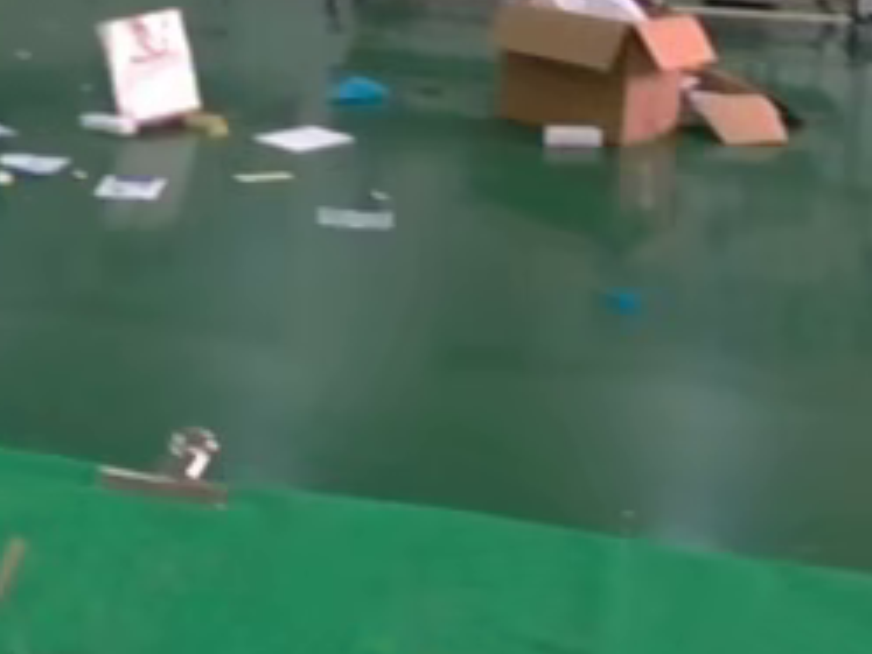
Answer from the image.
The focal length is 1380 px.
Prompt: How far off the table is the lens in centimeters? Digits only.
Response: 37.9

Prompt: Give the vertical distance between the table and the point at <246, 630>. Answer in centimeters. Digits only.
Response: 0.0

